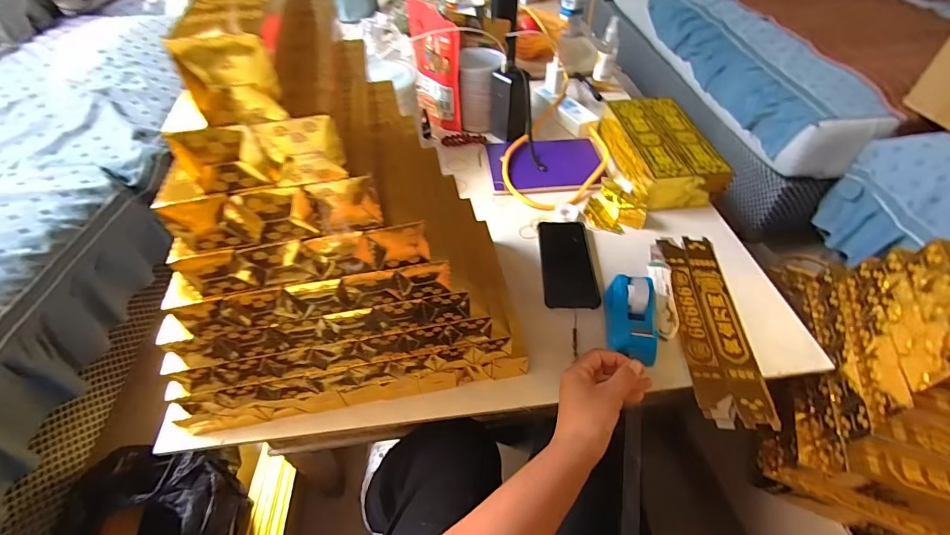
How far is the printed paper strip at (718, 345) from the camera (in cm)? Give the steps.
Edge pixels: (672, 240), (746, 427)
Physical span across the line of sight ≈ 27.2 cm
Span in pixels = √((746 - 672)² + (427 - 240)²) = 201 px
Focal length ≈ 410 px
Distance from the camera = focal length · physical span / span in pixels = 410 · 27.2 / 201 = 55.5 cm
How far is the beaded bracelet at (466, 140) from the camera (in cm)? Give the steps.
Edge pixels: (440, 141), (485, 138)
Physical span across the line of sight ≈ 9.2 cm
Span in pixels = √((485 - 440)² + (141 - 138)²) = 45 px
Distance from the camera = focal length · physical span / span in pixels = 410 · 9.2 / 45 = 83.8 cm
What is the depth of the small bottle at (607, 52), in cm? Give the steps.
Edge pixels: (610, 16), (602, 82)
Physical span across the line of sight ≈ 14.7 cm
Span in pixels = √((610 - 602)² + (82 - 16)²) = 66 px
Distance from the camera = focal length · physical span / span in pixels = 410 · 14.7 / 66 = 91.3 cm
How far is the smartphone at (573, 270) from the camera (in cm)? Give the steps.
Edge pixels: (565, 222), (574, 309)
Physical span across the line of sight ≈ 12.9 cm
Span in pixels = √((574 - 565)² + (309 - 222)²) = 87 px
Distance from the camera = focal length · physical span / span in pixels = 410 · 12.9 / 87 = 60.8 cm
